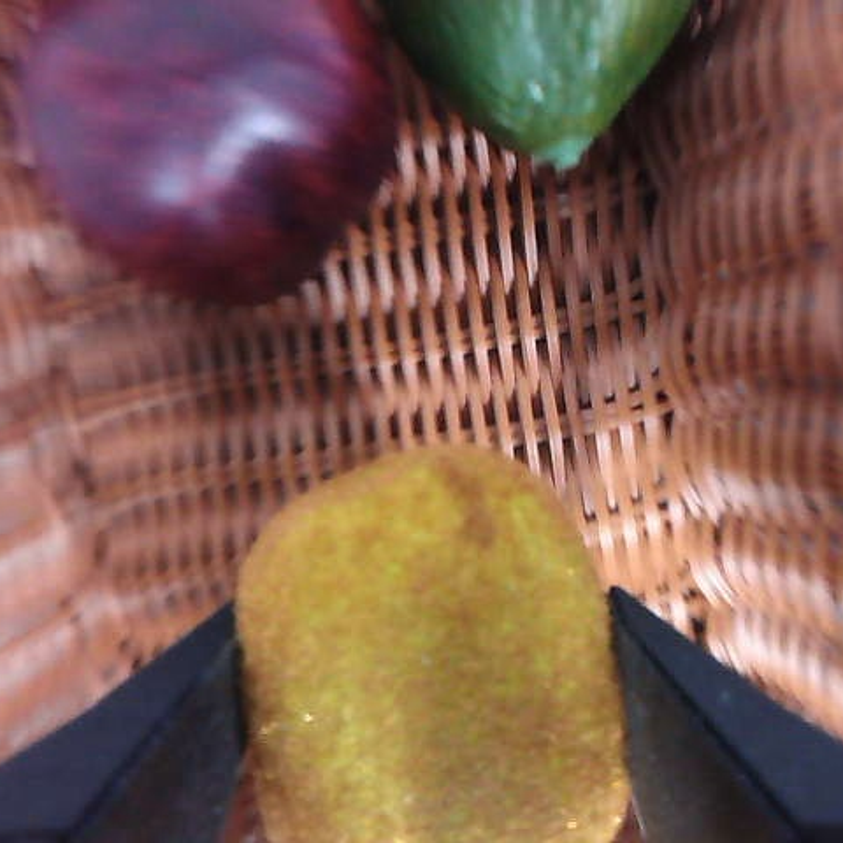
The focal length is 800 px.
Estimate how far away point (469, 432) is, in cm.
17.4
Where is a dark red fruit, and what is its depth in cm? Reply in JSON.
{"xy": [202, 130], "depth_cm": 11.6}
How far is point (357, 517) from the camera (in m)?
0.101
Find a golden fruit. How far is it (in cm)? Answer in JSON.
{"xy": [431, 668], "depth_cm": 9.2}
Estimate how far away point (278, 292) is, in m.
0.139
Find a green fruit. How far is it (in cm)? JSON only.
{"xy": [545, 62], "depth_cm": 12.6}
